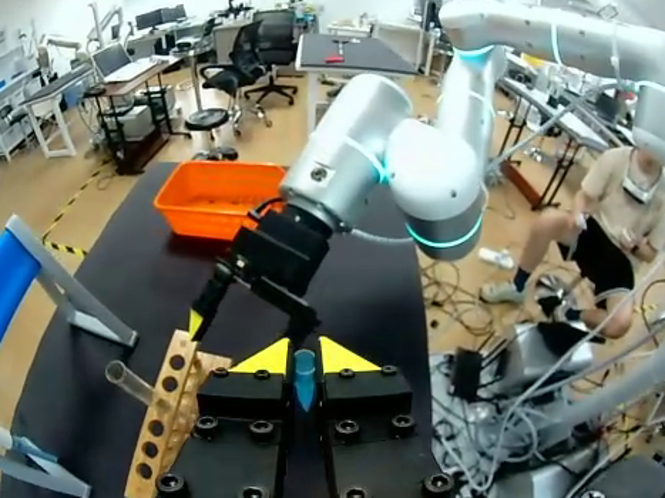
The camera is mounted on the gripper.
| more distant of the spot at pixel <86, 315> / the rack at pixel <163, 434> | The spot at pixel <86, 315>. |
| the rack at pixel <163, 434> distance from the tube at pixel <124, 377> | 0.127m. |
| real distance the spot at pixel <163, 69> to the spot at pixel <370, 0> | 3.692m. |
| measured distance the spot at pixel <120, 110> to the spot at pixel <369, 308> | 2.741m. |
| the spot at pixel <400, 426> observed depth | 0.079m. |
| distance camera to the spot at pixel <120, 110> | 1.970m. |
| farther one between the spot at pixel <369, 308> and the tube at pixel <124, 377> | The spot at pixel <369, 308>. |
